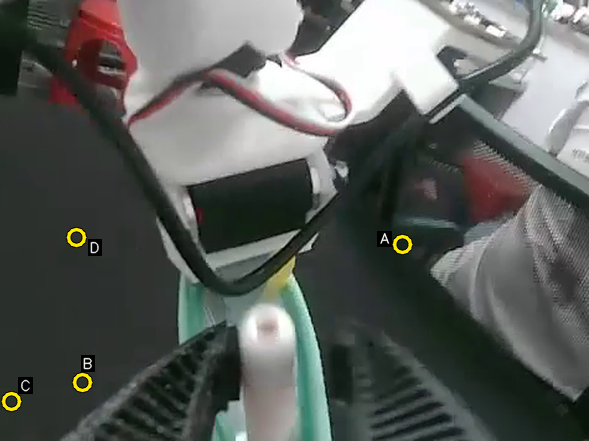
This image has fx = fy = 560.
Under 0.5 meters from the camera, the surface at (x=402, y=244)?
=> No
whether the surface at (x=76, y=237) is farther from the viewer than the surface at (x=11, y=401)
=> Yes
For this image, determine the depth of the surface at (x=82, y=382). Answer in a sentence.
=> The depth is 0.327 meters.
